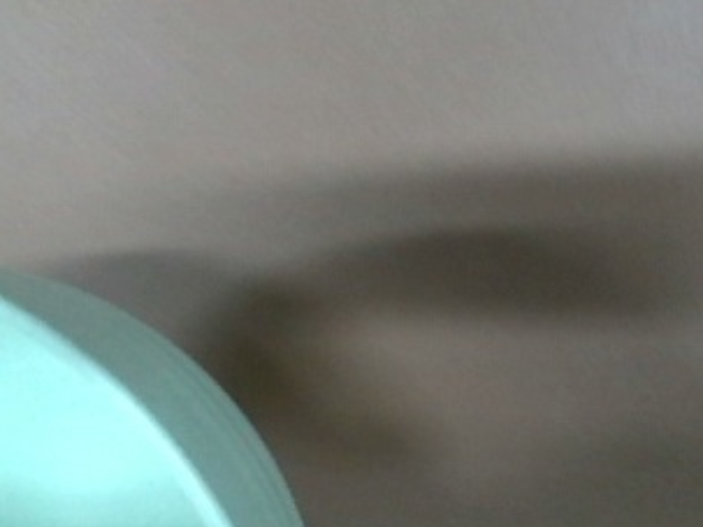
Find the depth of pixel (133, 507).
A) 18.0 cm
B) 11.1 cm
A)

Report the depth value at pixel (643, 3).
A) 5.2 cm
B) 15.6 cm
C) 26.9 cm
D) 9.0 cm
B)

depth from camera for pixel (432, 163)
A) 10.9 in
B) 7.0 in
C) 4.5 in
B)

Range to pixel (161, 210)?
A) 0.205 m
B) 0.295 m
A)

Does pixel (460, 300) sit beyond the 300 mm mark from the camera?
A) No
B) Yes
A)

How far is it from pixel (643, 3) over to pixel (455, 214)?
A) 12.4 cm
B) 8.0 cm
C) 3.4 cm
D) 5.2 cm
D)

